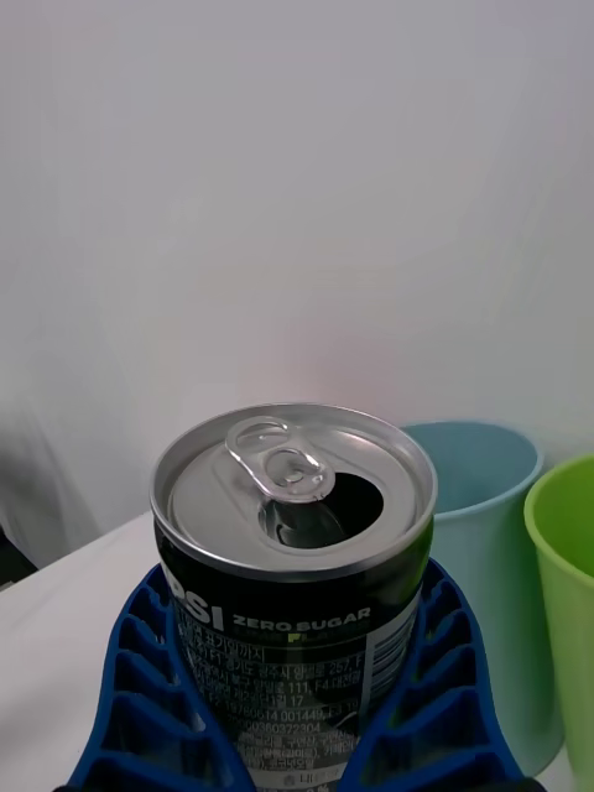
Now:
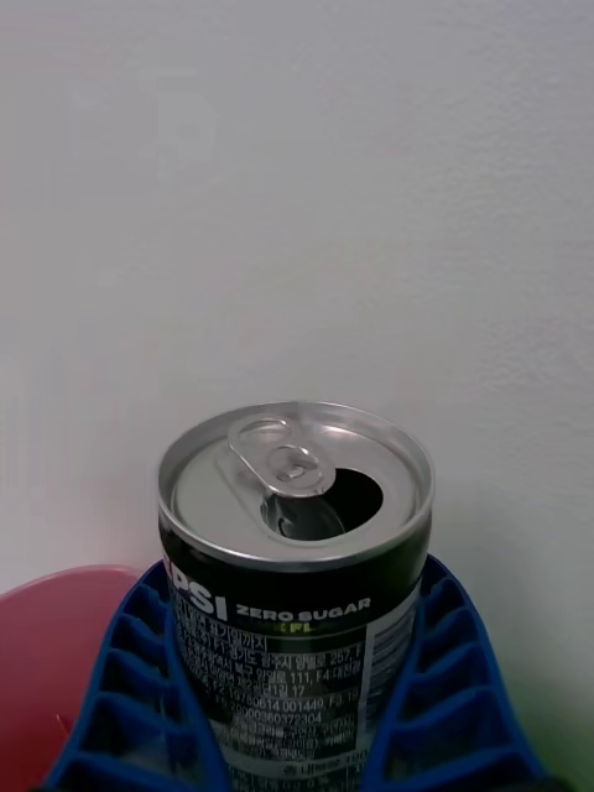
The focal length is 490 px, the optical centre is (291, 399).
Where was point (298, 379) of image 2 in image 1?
[440, 280]
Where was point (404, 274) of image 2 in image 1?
[493, 222]
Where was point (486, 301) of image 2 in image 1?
[531, 232]
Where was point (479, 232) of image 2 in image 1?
[528, 200]
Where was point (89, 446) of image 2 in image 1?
[313, 336]
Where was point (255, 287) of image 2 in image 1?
[421, 234]
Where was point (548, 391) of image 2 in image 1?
[561, 274]
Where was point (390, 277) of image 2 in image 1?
[487, 224]
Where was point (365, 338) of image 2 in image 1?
[474, 255]
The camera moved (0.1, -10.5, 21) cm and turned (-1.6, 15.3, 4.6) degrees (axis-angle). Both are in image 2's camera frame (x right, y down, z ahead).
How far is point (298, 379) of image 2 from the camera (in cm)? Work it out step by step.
Match in image 1: (440, 280)
Lens distortion: small
Corrected for the turn = (440, 280) rotated by (1.6, -15.3, -4.6) degrees = (295, 264)
Parallax in y = 264 - 379 = -115 px
Pixels from centre = 264 - 399 = -135 px
Depth = (focal length · move down - pixels from centre · move ahead) / parallax = (490 · (-10.5) - (-135) · 21) / (-115) = (-5145 - (-2835)) / (-115) = -2310 / (-115) = 20.1 cm
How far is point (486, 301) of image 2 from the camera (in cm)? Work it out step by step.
Match in image 1: (531, 232)
Lens distortion: small
Corrected for the turn = (531, 232) rotated by (1.6, -15.3, -4.6) degrees = (373, 219)
Parallax in x = 373 - 486 = -113 px
Pixels from centre = 373 - 291 = 82 px
Depth = (focal length · move right - pixels from centre · move ahead) / parallax = (490 · 0.1 - 82 · 21) / (-113) = (49 - 1722) / (-113) = -1673 / (-113) = 14.8 cm
